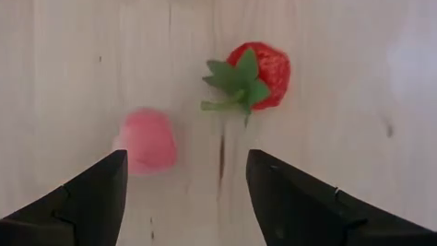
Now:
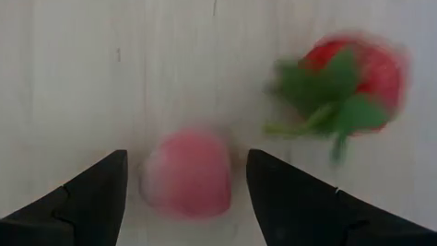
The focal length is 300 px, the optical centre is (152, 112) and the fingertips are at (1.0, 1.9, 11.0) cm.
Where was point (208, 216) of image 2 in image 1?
[163, 168]
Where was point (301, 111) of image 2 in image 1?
[224, 91]
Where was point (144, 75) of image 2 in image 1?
[118, 72]
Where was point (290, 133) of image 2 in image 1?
[218, 107]
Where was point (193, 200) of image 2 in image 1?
[150, 158]
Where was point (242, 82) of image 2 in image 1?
[187, 74]
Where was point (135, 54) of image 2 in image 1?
[112, 57]
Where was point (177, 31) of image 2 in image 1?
[142, 39]
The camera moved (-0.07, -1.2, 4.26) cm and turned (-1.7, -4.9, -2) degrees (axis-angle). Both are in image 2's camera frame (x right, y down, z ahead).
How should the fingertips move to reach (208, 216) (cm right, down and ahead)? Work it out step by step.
In image 1: (163, 168)
Lens distortion: small
Corrected for the turn = (163, 168) rotated by (1.7, 4.9, 2) degrees = (187, 160)
Parallax in y = 160 − 216 = -56 px
Pixels from centre = 160 − 112 = 48 px
Depth = (focal length × move down − pixels from centre × move ahead) ÷ parallax = (300 × (-1.2) − 48 × 4.26) ÷ (-56) = (-360 − 204.48) ÷ (-56) = -564.48 ÷ (-56) = 10.1 cm
Right of the camera = (x − centre x) × depth ÷ focal length = (208 − 152) × 10.1 ÷ 300 = 1.9 cm
Down from the camera = (y − centre y) × depth ÷ focal length = (216 − 112) × 10.1 ÷ 300 = 3.5 cm
Offset = (right, down, depth) − fingertips = (1.9, 3.5, 10.1) − (1.0, 1.9, 11.0) = (0.9, 1.6, -0.9) cm
Between the fingers? maybe
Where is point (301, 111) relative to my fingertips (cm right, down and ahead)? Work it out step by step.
In image 1: (224, 91)
Lens distortion: small
Corrected for the turn = (224, 91) rotated by (1.7, 4.9, 2) degrees = (253, 84)
Parallax in x = 253 − 301 = -48 px
Pixels from centre = 253 − 152 = 101 px
Depth = (focal length × move right − pixels from centre × move ahead) ÷ parallax = (300 × (-0.07) − 101 × 4.26) ÷ (-48) = (-21 − 430.26) ÷ (-48) = -451.26 ÷ (-48) = 9.4 cm
Right of the camera = (x − centre x) × depth ÷ focal length = (301 − 152) × 9.4 ÷ 300 = 4.7 cm
Down from the camera = (y − centre y) × depth ÷ focal length = (111 − 112) × 9.4 ÷ 300 = 0.0 cm
Offset = (right, down, depth) − fingertips = (4.7, 0.0, 9.4) − (1.0, 1.9, 11.0) = (3.7, -1.9, -1.6) cm
Between the fingers? no
